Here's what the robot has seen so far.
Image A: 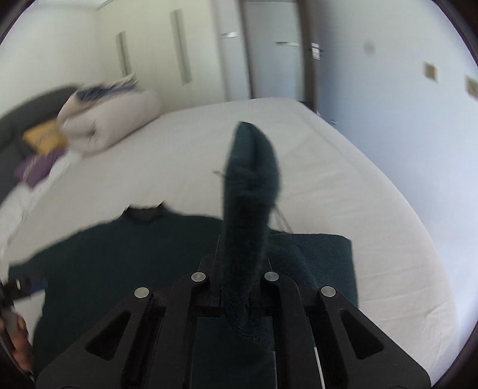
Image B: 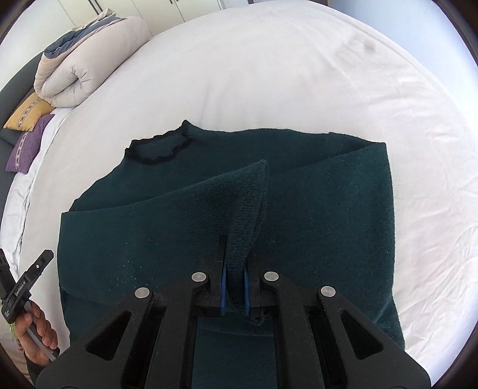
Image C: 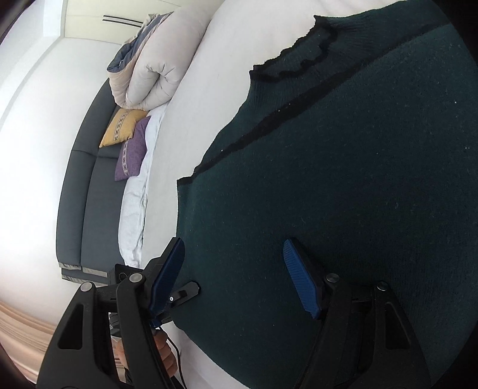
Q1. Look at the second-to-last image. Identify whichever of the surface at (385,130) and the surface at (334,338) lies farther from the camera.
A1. the surface at (385,130)

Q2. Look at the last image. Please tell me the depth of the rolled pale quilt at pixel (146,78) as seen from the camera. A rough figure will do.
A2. 87 cm

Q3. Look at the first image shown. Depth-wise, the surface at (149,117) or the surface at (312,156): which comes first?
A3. the surface at (312,156)

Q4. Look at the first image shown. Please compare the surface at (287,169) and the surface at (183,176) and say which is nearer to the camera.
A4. the surface at (287,169)

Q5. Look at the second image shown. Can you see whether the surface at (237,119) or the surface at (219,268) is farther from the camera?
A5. the surface at (237,119)

